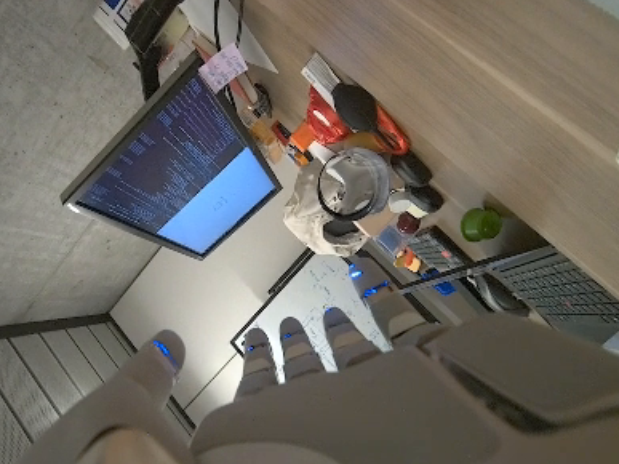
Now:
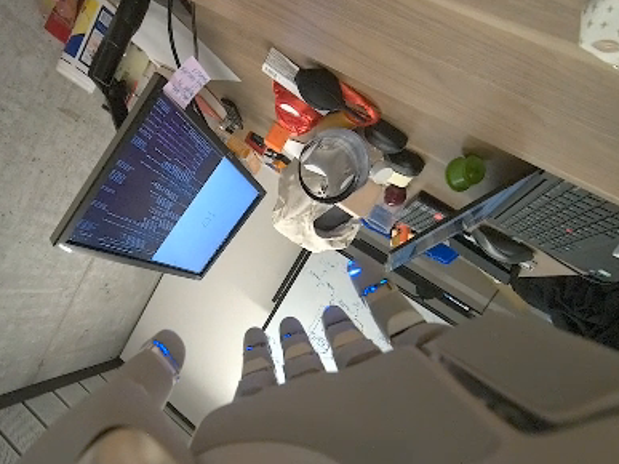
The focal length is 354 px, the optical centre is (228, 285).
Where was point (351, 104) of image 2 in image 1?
[383, 129]
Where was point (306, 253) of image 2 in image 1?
[309, 253]
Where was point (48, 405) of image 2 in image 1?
[33, 347]
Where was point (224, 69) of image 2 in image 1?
[264, 57]
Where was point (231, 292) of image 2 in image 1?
[230, 276]
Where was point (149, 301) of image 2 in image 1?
[148, 264]
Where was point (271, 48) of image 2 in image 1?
[314, 53]
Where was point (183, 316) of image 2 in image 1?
[180, 288]
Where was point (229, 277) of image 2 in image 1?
[230, 262]
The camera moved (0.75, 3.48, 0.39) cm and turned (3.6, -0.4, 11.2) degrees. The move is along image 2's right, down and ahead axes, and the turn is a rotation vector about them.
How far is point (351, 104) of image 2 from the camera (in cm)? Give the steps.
In image 1: (383, 129)
Lens distortion: small, but non-square pixels can throw off triangulation
Depth by eye ≈ 61.7 cm
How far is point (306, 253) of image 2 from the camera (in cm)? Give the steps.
In image 1: (309, 253)
Lens distortion: small
Without the rotation = (309, 253) rotated by (-3.6, 0.4, -11.2) degrees = (306, 260)
Shift in y = 260 - 253 = 7 px, too small to triangulate
Depth by eye ≈ 195.9 cm
